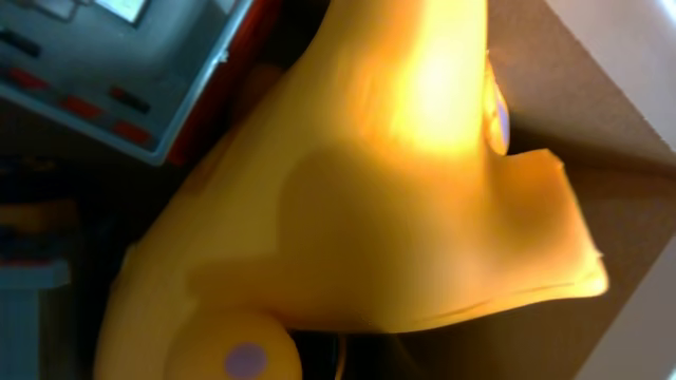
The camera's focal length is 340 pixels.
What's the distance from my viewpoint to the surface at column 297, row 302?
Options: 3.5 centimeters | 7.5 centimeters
7.5 centimeters

